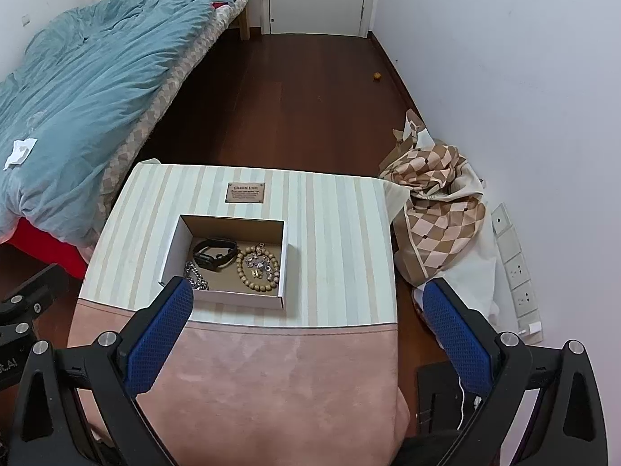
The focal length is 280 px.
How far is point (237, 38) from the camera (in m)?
2.065
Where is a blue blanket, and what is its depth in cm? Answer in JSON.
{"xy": [88, 75], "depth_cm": 61.7}
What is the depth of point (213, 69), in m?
1.712
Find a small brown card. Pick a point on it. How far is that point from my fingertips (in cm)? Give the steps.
Where the fingertips would meet: at (309, 276), depth ≈ 12.9 cm
Small brown card: at (238, 191), depth ≈ 53.4 cm
Ahead = object depth − fingertip depth = 53.4 − 12.9 = 40.5 cm
Right of the fingertips ≈ -13.7 cm
Down from the fingertips ≈ -5.3 cm
Distance = √(ahead² + right² + down²) = √(40.5² + (-13.7)² + (-5.3)²) = 43.1 cm
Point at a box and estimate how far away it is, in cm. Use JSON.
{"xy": [238, 295], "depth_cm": 35.0}
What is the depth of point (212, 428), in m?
0.281
